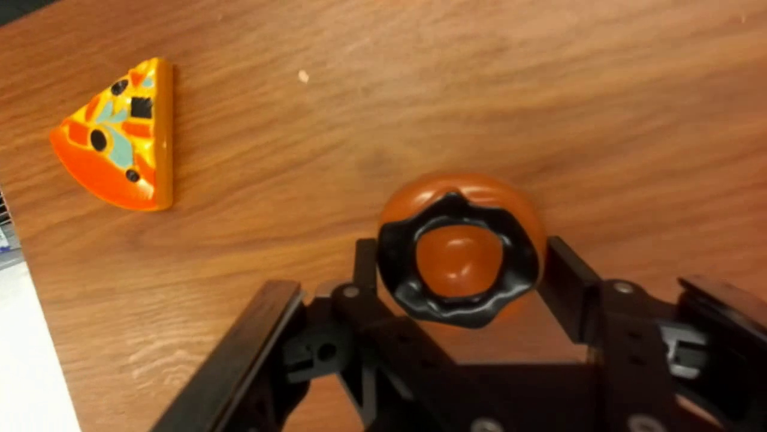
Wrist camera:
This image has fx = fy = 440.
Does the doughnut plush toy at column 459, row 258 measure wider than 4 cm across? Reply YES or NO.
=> YES
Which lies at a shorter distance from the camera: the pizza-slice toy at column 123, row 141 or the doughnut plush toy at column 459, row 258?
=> The doughnut plush toy
